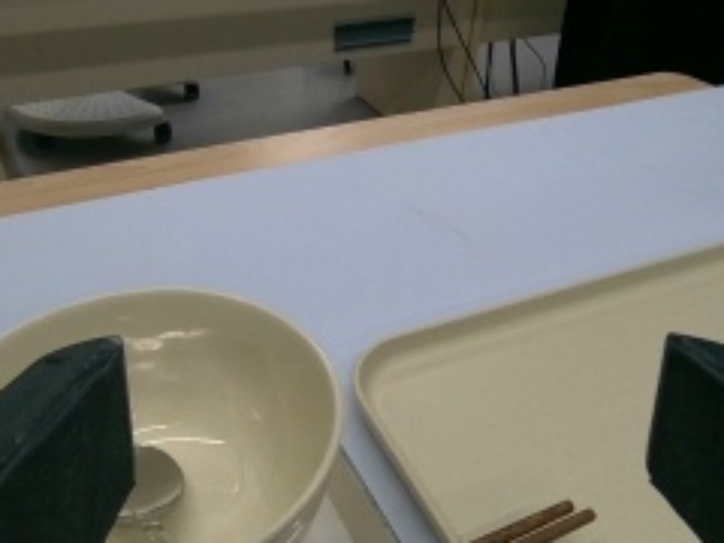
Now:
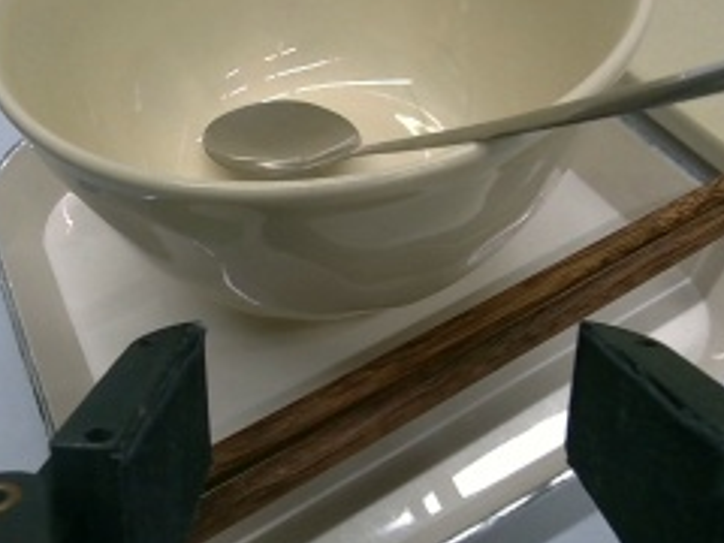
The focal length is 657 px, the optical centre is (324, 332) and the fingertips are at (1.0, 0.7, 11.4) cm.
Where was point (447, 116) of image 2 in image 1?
[247, 472]
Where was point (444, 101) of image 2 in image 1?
[247, 461]
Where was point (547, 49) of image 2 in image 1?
[306, 434]
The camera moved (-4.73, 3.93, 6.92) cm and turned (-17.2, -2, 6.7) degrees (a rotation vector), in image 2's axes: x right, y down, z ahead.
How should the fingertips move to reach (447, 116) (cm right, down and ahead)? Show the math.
Match in image 1: (247, 472)
Lens distortion: small
Without the rotation = (247, 472) rotated by (17.2, 2, -6.7) degrees = (277, 279)
Disparity in x = 277 - 447 = -170 px
Pixels from centre = 277 - 324 = -47 px
Depth = (focal length * move right - pixels from centre * move ahead) / disparity = (657 * (-4.73) - (-47) * 6.92) / (-170) = (-3107.61 - (-325.24)) / (-170) = -2782.37 / (-170) = 16.4 cm
Right of the camera = (x - centre x) * depth / focal length = (447 - 324) * 16.4 / 657 = 3.1 cm
Down from the camera = (y - centre y) * depth / focal length = (116 - 332) * 16.4 / 657 = -5.4 cm
From the fingertips = (right, down, depth) - fingertips = (3.1, -5.4, 16.4) - (1.0, 0.7, 11.4) = (2.1, -6.1, 5.0) cm
Between the fingers? no
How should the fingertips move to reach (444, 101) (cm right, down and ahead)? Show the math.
Match in image 1: (247, 461)
Lens distortion: small
Without the rotation = (247, 461) rotated by (17.2, 2, -6.7) degrees = (275, 269)
Disparity in x = 275 - 444 = -169 px
Pixels from centre = 275 - 324 = -49 px
Depth = (focal length * move right - pixels from centre * move ahead) / disparity = (657 * (-4.73) - (-49) * 6.92) / (-169) = (-3107.61 - (-339.08)) / (-169) = -2768.53 / (-169) = 16.4 cm
Right of the camera = (x - centre x) * depth / focal length = (444 - 324) * 16.4 / 657 = 3.0 cm
Down from the camera = (y - centre y) * depth / focal length = (101 - 332) * 16.4 / 657 = -5.8 cm
From the fingertips = (right, down, depth) - fingertips = (3.0, -5.8, 16.4) - (1.0, 0.7, 11.4) = (2.0, -6.5, 5.0) cm
Between the fingers? no
